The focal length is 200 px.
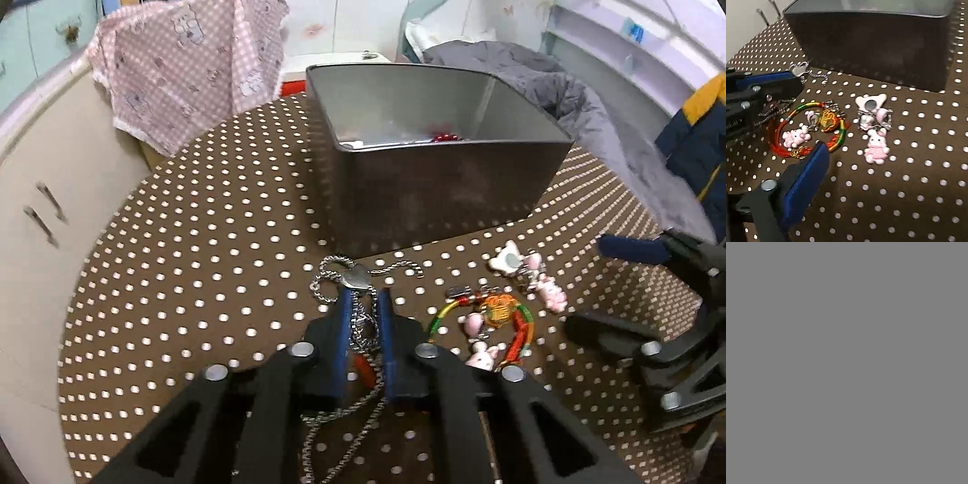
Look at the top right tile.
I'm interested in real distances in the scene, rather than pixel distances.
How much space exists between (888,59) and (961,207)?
0.369ft

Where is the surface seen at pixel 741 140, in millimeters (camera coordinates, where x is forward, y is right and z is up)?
(188, -108, -23)

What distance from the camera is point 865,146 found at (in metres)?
0.143

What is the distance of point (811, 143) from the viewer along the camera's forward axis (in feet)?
0.522

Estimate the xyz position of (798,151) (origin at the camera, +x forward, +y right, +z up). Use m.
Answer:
(0.155, -0.038, -0.024)

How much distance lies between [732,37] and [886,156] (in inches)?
28.97

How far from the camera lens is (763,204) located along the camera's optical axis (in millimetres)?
70

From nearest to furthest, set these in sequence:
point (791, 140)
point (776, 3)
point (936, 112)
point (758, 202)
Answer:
1. point (758, 202)
2. point (936, 112)
3. point (791, 140)
4. point (776, 3)

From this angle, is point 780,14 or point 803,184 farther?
point 780,14

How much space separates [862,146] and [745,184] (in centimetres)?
11.2

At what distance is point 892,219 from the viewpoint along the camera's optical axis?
0.367 feet

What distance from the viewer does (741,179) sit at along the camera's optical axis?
0.539ft

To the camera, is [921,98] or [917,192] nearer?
[917,192]

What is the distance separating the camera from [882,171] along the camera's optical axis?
5.09 inches

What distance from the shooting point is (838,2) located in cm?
13.3

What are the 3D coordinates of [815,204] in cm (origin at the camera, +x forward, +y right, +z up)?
(13.3, -2.5, -5.7)

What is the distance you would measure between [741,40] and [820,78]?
646 mm

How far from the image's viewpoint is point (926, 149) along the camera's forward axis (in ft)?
0.414

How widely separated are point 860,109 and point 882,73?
0.035 m

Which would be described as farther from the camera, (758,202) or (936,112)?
(936,112)

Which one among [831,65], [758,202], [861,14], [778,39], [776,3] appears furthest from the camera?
[776,3]

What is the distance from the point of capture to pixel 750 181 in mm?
160

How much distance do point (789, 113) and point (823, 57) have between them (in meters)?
0.059
